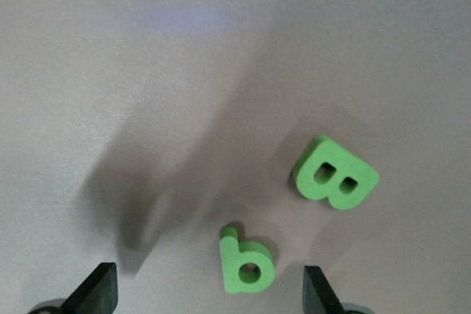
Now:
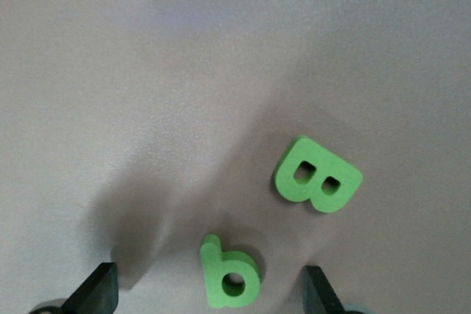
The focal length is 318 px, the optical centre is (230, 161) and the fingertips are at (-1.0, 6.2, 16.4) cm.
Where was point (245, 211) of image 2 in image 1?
[262, 205]
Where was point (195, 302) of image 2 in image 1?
[209, 285]
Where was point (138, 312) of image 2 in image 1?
[141, 292]
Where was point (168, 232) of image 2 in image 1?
[177, 220]
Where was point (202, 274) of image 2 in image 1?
[219, 263]
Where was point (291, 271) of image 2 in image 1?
[305, 260]
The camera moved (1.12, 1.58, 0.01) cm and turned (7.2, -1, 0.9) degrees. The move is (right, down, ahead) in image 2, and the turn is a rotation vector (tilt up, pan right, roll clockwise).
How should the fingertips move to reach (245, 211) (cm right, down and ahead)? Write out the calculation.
In image 1: (262, 205)
Lens distortion: small
With the camera's turn undone = (262, 205) rotated by (-7.2, 1, -0.9) degrees = (270, 246)
Parallax in y = 246 - 211 = 35 px
Pixels from centre = 246 - 161 = 85 px
Depth = (focal length · move down - pixels from centre · move ahead) / parallax = (318 · 1.58 - 85 · 0.01) / 35 = (502.44 - 0.85) / 35 = 501.59 / 35 = 14.3 cm
Right of the camera = (x - centre x) · depth / focal length = (245 - 230) · 14.3 / 318 = 0.7 cm
Down from the camera = (y - centre y) · depth / focal length = (211 - 161) · 14.3 / 318 = 2.2 cm
Offset = (right, down, depth) - fingertips = (0.7, 2.2, 14.3) - (-1.0, 6.2, 16.4) = (1.7, -4.0, -2.1) cm
Between the fingers? no
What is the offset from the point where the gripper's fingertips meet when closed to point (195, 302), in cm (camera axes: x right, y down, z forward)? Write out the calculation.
In image 1: (209, 285)
Lens distortion: small
With the camera's turn undone = (209, 285) rotated by (-7.2, 1, -0.9) degrees = (216, 334)
Parallax in y = 334 - 302 = 32 px
Pixels from centre = 334 - 161 = 173 px
Depth = (focal length · move down - pixels from centre · move ahead) / parallax = (318 · 1.58 - 173 · 0.01) / 32 = (502.44 - 1.73) / 32 = 500.71 / 32 = 15.6 cm
Right of the camera = (x - centre x) · depth / focal length = (195 - 230) · 15.6 / 318 = -1.7 cm
Down from the camera = (y - centre y) · depth / focal length = (302 - 161) · 15.6 / 318 = 6.9 cm
Offset = (right, down, depth) - fingertips = (-1.7, 6.9, 15.6) - (-1.0, 6.2, 16.4) = (-0.7, 0.7, -0.8) cm
Between the fingers? yes
